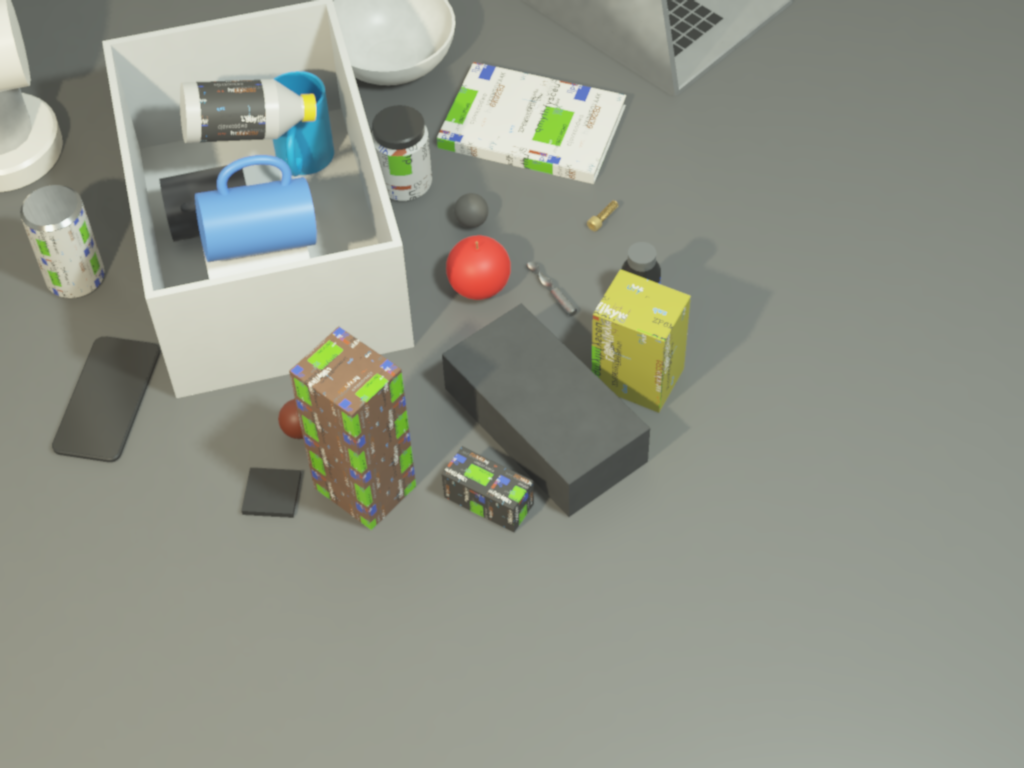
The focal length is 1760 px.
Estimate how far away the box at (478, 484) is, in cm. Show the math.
Actual span ≈ 9.3 cm
Endpoints: (446, 468), (529, 509)
Span in pixels = √((529 − 446)² + (509 − 468)²) = 93 px
Distance = focal length × actual span / span in pixels = 1760 × 9.3 / 93 = 176.0 cm
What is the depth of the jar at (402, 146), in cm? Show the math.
Actual span ≈ 10.9 cm
Endpoints: (391, 106), (416, 196)
Span in pixels = √((416 − 391)² + (196 − 106)²) = 93 px
Distance = focal length × actual span / span in pixels = 1760 × 10.9 / 93 = 206.3 cm
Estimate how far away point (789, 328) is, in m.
1.92
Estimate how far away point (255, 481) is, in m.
1.81
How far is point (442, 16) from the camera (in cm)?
216.7
